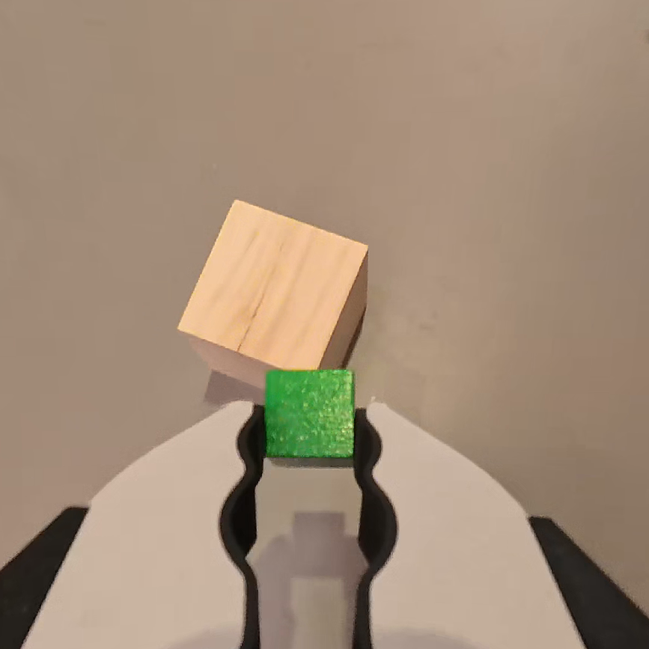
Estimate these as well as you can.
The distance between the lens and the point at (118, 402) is 254 mm.
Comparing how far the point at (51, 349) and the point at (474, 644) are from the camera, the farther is the point at (51, 349).
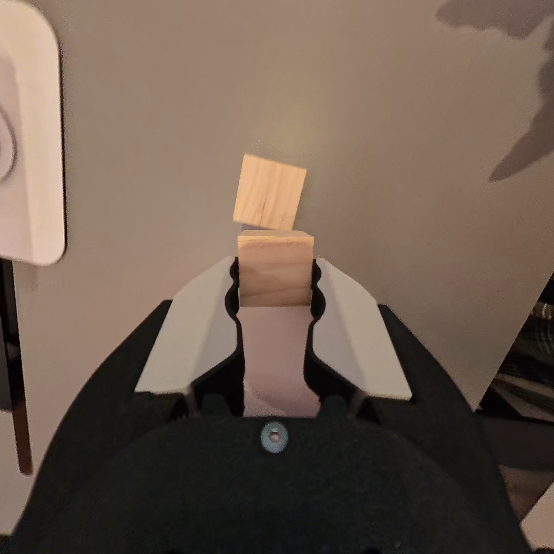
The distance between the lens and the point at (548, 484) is 1324 mm.
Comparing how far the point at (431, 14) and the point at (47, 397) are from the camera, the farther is the point at (47, 397).
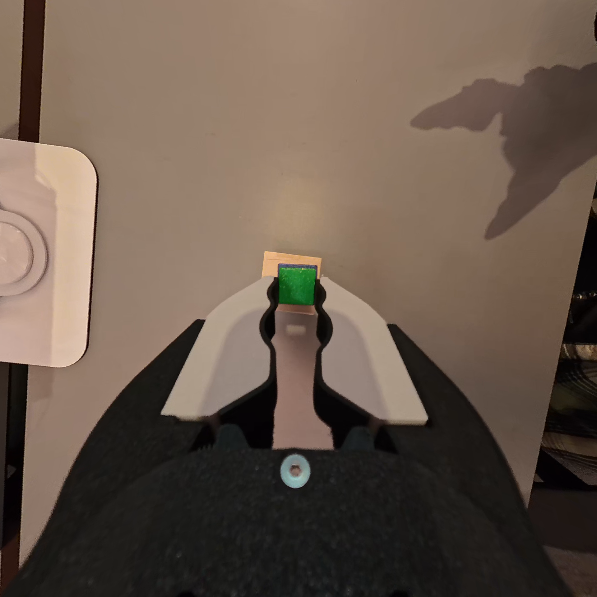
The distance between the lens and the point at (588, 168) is 264 mm.
